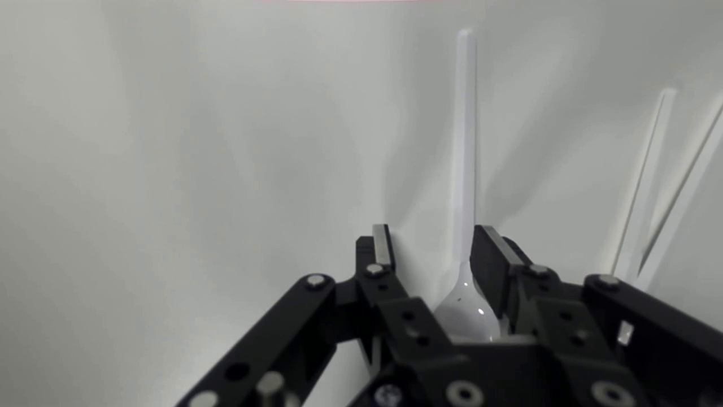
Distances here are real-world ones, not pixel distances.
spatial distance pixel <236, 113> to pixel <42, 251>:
12 centimetres
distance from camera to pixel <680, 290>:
18 centimetres
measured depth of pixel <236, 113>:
16 centimetres
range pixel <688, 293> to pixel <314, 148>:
19 centimetres
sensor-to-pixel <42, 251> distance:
19 centimetres
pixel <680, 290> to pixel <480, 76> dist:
14 centimetres
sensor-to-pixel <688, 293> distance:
18 centimetres
